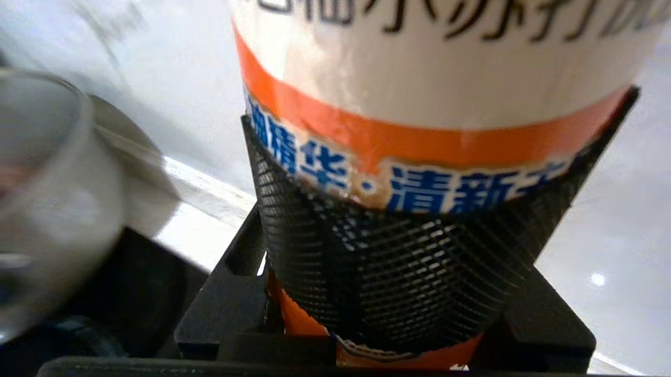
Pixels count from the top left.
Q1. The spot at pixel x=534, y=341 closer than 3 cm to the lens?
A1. No

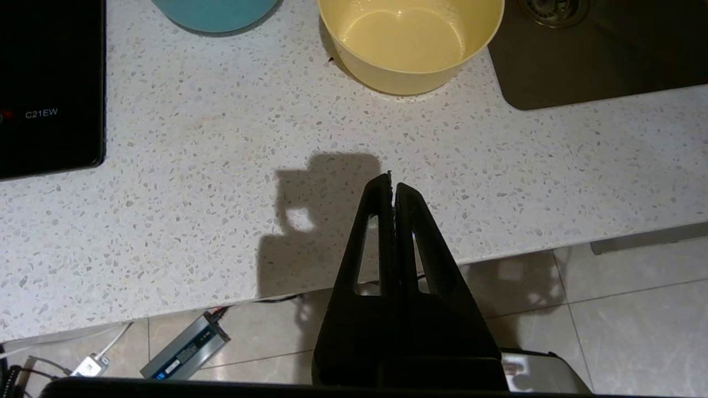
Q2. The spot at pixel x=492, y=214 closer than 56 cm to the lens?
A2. Yes

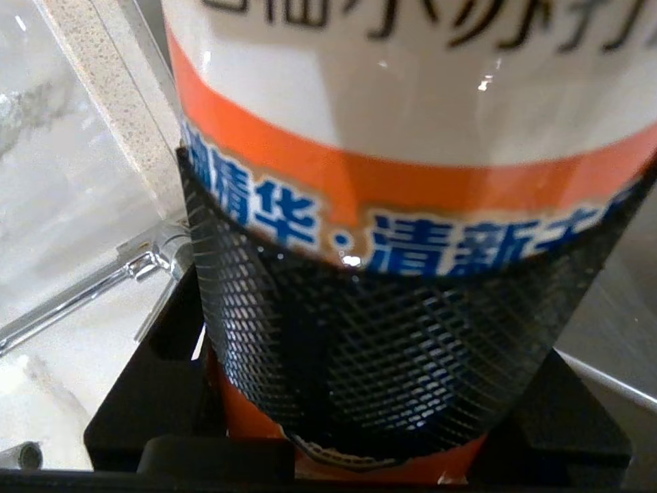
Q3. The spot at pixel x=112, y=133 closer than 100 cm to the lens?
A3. Yes

